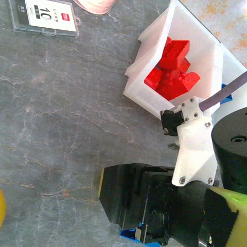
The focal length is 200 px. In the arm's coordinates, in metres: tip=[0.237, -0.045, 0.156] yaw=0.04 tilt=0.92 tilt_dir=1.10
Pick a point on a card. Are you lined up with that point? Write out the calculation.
Card: pixel (44, 10)
Spot straight below the gripper: (30, 194)
Error right in the image: about -0.008 m, after correcting for the viewing angle (in raw pixels, the point is right of the landing spot)
Error up in the image: about 0.235 m
Image right, in the arm's axes = (cos(yaw), sin(yaw)) = (cos(0.04), sin(0.04)) = (0.999, 0.040)
Image up, in the arm's axes = (-sin(yaw), cos(yaw)) = (-0.040, 0.999)
Move = error right * image right + error up * image up = -0.008 * (0.999, 0.040) + 0.235 * (-0.040, 0.999) = (-0.017, 0.234) m
New position = tip + move = (0.237, -0.045) + (-0.017, 0.234) = (0.220, 0.189) m
Distance to move = sqrt((-0.017)^2 + 0.234^2) = 0.235 m
Lined up (within 0.02 m)? 0.235 >= 0.02, so no
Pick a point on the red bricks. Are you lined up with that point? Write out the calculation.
Red bricks: pixel (172, 69)
Spot straight below the gripper: (30, 194)
Error right in the image: about 0.204 m
Error up in the image: about 0.195 m
Image right, in the arm's axes = (cos(yaw), sin(yaw)) = (cos(0.04), sin(0.04)) = (0.999, 0.040)
Image up, in the arm's axes = (-sin(yaw), cos(yaw)) = (-0.040, 0.999)
Move = error right * image right + error up * image up = 0.204 * (0.999, 0.040) + 0.195 * (-0.040, 0.999) = (0.196, 0.203) m
New position = tip + move = (0.237, -0.045) + (0.196, 0.203) = (0.433, 0.158) m
Distance to move = sqrt(0.196^2 + 0.203^2) = 0.282 m
Lined up (within 0.02 m)? 0.282 >= 0.02, so no
